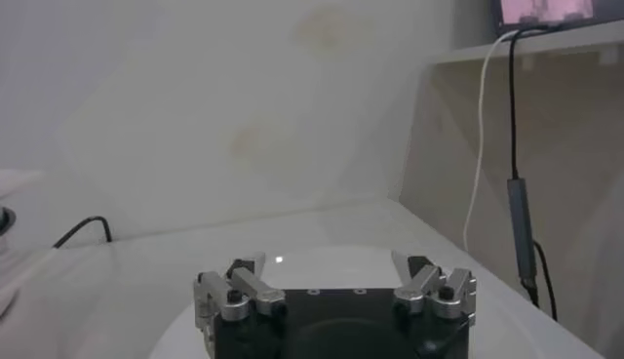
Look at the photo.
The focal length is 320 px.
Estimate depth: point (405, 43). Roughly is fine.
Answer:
About 58 cm
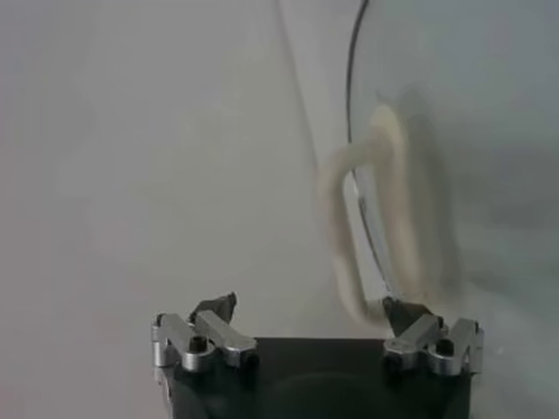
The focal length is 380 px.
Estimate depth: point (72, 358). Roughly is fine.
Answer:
About 57 cm
